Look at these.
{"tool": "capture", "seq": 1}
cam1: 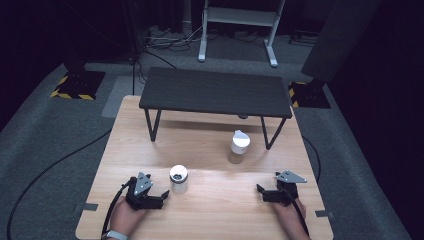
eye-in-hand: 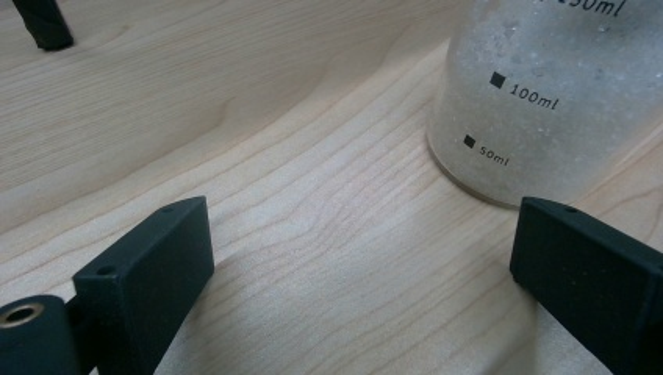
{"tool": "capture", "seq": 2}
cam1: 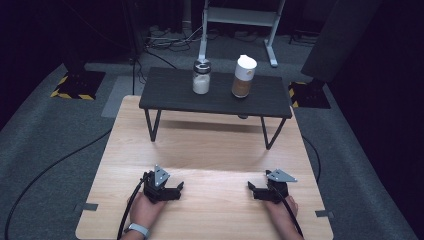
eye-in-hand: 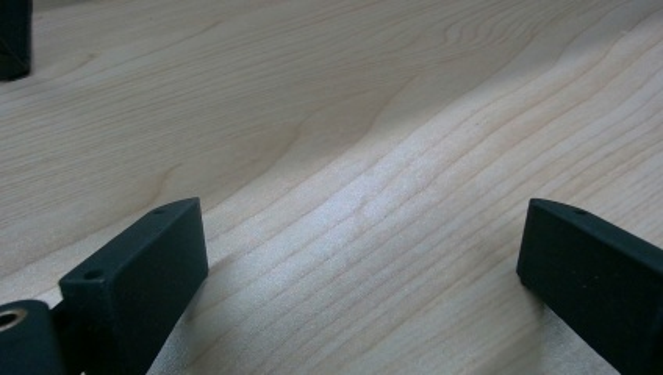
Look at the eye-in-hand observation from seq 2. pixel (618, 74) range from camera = 20 centimeters.
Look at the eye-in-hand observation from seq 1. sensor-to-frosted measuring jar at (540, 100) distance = 10 centimeters.
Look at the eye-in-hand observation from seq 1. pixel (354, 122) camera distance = 17 centimeters.
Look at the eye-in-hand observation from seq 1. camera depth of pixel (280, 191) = 15 centimeters.
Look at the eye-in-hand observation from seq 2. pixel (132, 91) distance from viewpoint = 19 centimeters.
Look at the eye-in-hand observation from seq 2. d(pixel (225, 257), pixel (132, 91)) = 12 centimeters.
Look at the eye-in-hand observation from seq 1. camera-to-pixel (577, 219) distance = 8 centimeters.
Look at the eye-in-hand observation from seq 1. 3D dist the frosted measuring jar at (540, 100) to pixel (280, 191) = 10 centimeters.
